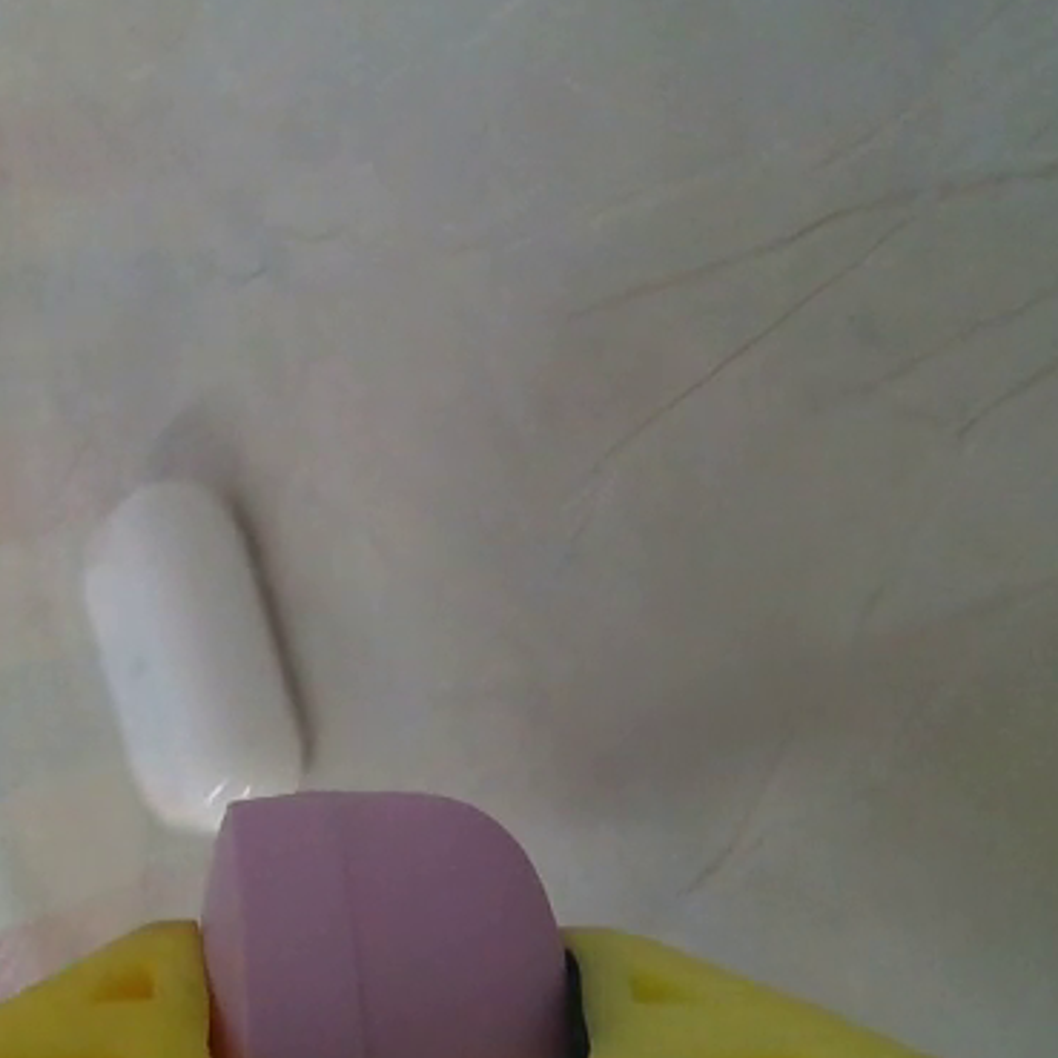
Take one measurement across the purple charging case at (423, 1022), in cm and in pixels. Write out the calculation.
Real size ≈ 2.4 cm
Edge pixels: (211, 1030), (569, 1018)
Size in the image = √((569 - 211)² + (1030 - 1018)²) = 358 px
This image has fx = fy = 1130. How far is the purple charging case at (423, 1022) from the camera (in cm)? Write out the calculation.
Depth = focal length × real size / size in the image = 1130 × 2.4 / 358 = 7.6 cm
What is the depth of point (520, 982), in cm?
7.7
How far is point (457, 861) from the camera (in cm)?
8.3
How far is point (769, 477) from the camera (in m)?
0.102
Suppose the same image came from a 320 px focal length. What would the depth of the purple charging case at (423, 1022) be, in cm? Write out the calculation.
Depth = focal length × real size / size in the image = 320 × 2.4 / 358 = 2.1 cm
